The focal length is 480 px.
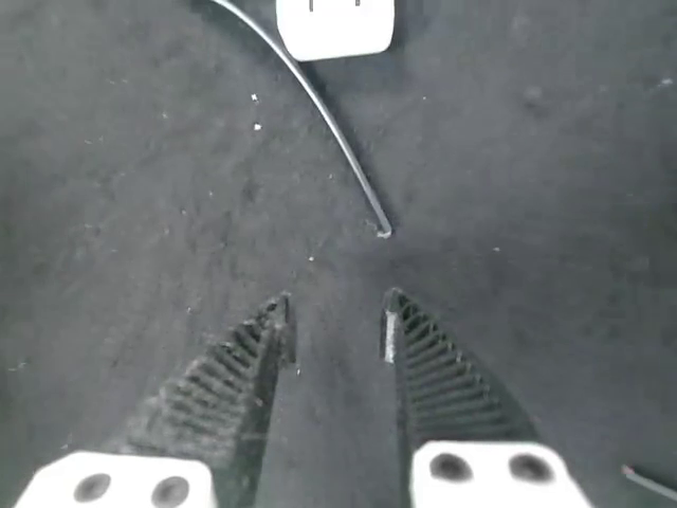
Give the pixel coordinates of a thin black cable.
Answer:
(330, 122)

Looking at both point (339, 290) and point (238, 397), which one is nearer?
point (238, 397)

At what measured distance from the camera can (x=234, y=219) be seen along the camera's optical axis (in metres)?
0.154

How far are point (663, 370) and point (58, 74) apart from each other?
213mm

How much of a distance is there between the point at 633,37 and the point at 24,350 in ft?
0.713

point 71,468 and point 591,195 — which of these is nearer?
point 71,468

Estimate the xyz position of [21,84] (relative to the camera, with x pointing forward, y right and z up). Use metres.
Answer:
(0.149, -0.097, 0.051)

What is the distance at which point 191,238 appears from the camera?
156 millimetres

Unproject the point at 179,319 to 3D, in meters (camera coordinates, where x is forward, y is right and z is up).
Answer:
(0.160, -0.051, -0.024)

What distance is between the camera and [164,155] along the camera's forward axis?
0.151 m

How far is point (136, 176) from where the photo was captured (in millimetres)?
153

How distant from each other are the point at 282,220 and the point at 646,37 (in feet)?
0.396

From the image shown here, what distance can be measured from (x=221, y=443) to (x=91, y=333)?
0.101 m

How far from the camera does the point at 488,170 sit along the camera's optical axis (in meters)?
0.148

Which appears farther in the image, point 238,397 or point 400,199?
point 400,199

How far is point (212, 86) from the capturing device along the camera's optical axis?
14.7cm

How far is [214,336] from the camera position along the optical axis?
0.161 m

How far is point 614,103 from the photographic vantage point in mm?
143
